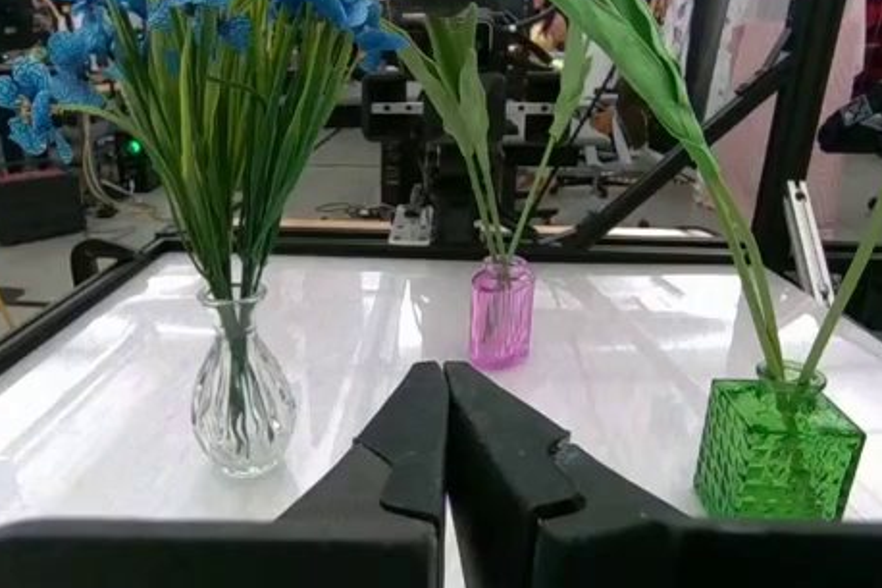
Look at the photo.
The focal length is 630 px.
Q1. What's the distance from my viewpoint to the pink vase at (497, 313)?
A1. Depth: 19.3 inches.

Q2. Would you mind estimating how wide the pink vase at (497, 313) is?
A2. About 1.9 inches.

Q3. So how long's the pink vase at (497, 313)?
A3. That's around 3.4 inches.

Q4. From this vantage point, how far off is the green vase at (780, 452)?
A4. That's 11.6 inches.

